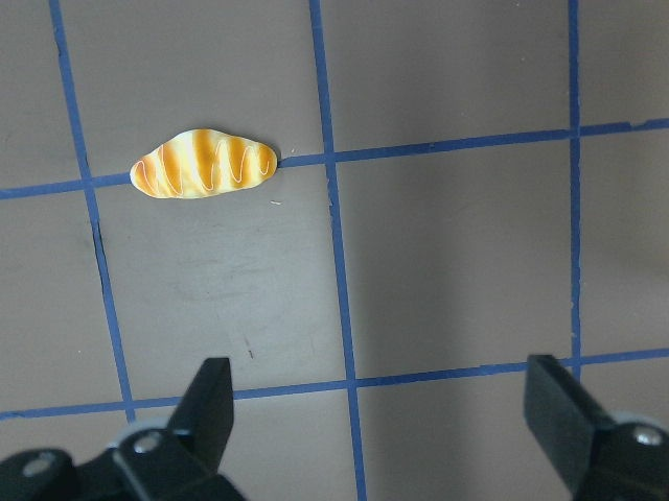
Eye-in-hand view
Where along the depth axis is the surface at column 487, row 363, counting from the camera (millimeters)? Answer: The depth is 525 mm.
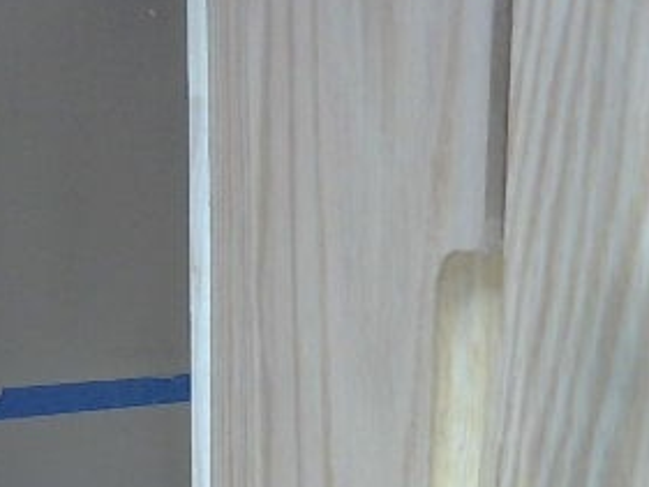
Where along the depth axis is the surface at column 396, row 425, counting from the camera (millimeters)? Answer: The depth is 256 mm.
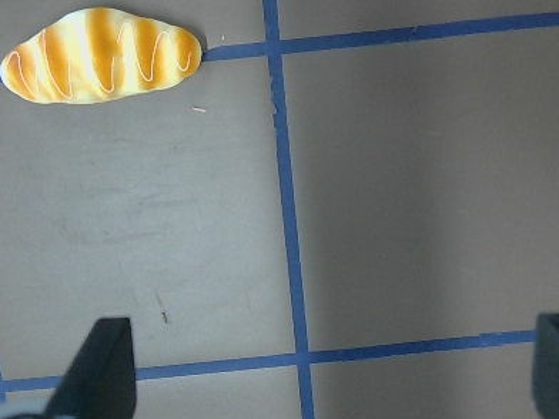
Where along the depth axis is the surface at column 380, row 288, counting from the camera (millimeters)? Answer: The depth is 518 mm.
